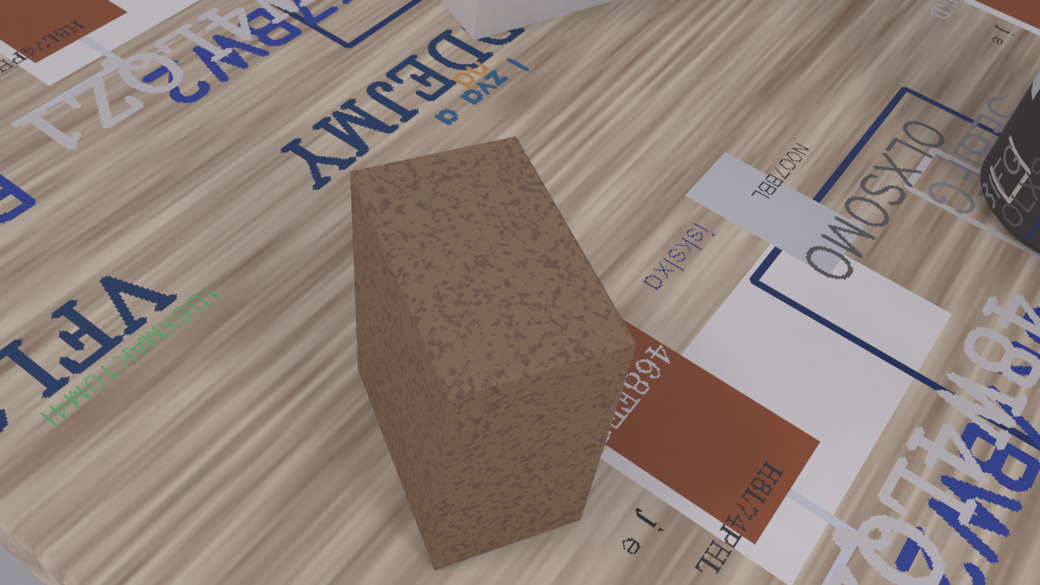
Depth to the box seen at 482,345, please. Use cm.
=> 20.8 cm
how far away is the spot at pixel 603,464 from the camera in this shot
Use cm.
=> 28.8 cm
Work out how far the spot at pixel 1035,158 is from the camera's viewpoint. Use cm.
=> 34.0 cm
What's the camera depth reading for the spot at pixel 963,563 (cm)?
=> 28.0 cm
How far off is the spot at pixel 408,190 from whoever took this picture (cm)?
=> 23.3 cm
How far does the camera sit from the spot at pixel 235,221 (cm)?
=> 33.1 cm
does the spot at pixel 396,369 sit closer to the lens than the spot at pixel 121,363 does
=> yes
